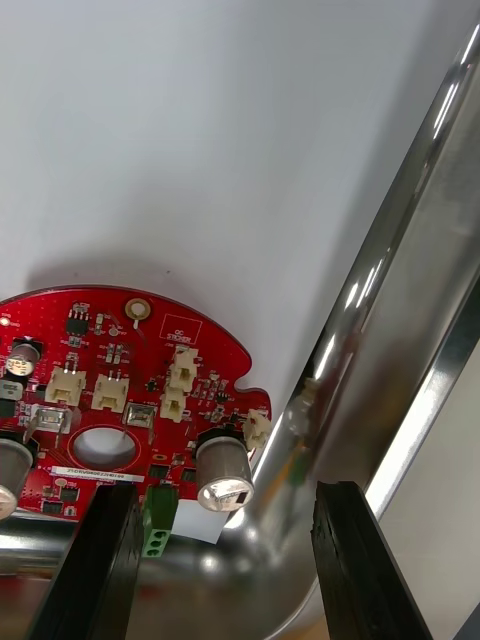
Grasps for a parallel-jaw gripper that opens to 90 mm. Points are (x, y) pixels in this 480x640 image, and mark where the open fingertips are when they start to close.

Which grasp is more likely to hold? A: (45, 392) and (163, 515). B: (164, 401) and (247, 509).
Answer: B

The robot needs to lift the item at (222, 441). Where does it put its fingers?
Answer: [[210, 413], [257, 485]]

